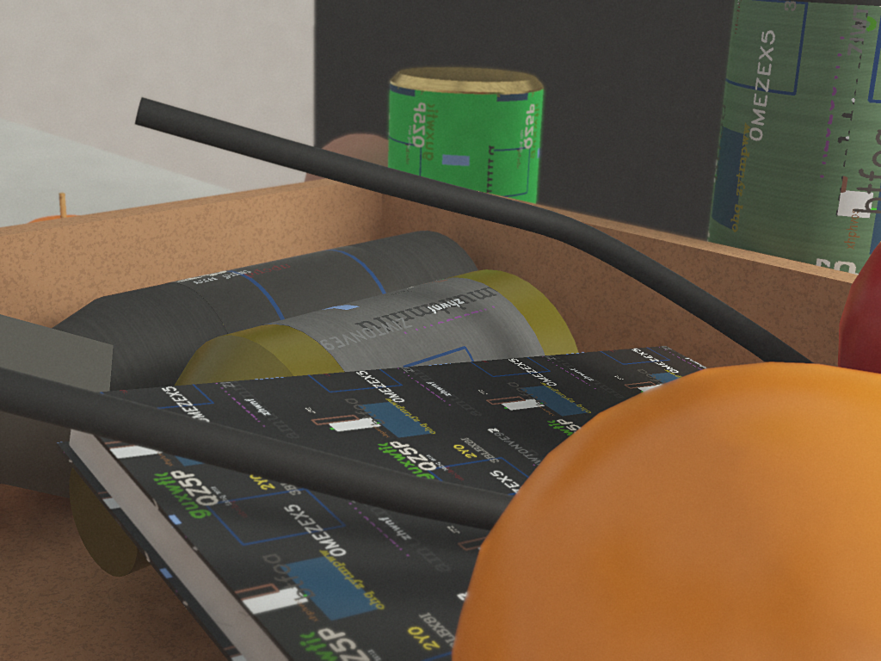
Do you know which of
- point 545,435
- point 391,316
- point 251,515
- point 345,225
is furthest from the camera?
point 345,225

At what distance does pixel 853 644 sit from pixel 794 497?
14mm

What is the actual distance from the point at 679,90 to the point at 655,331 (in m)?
2.322

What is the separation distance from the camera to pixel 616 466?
0.114 metres

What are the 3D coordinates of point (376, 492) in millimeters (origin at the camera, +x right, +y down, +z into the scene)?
(-11, 28, 195)

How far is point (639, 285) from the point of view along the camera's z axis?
39.7cm

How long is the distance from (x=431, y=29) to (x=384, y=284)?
247.8cm

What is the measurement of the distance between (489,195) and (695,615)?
0.209 metres

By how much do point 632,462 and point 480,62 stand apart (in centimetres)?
271.6

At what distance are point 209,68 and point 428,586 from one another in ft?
4.583

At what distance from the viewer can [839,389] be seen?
0.115 metres

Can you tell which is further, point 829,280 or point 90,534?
point 829,280

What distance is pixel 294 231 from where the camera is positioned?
17.63 inches

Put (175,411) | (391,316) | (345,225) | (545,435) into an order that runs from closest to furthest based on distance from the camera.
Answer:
(175,411) → (545,435) → (391,316) → (345,225)

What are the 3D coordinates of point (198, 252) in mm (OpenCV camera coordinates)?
(-89, -29, 417)

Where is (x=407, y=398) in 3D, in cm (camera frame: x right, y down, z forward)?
(-0.8, 1.6, 26.6)

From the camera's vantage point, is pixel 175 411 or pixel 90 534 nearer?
pixel 175 411

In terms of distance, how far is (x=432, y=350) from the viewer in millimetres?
306

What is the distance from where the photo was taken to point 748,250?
0.380 m

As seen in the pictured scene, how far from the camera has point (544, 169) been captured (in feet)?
9.080

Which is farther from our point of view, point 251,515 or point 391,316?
point 391,316

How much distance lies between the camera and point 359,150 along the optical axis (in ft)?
2.029

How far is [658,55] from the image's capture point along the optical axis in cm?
259.6
